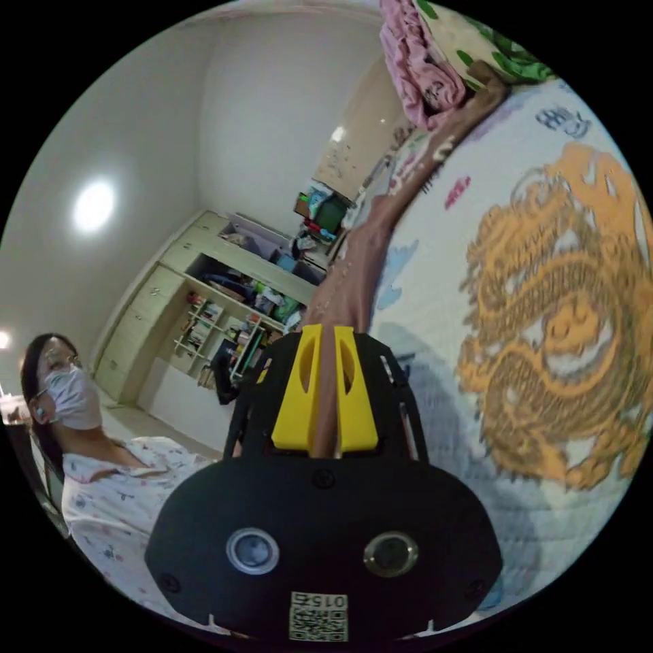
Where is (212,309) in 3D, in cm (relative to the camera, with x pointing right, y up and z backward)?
(-215.2, 46.8, -336.7)

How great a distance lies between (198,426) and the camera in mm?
2834

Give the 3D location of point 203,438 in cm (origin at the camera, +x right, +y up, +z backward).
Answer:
(-218.4, -191.2, -280.6)

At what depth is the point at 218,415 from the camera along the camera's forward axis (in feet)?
9.893

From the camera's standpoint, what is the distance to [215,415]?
2.994 m

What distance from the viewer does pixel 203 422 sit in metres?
2.881

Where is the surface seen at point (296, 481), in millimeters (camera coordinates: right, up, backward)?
(-8, -41, -44)

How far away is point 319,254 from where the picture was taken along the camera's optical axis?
2.851 metres

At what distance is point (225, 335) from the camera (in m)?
3.405

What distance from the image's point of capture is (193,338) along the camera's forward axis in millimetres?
3151

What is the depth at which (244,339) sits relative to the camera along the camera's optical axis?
3.034 m

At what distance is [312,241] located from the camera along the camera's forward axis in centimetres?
270.0
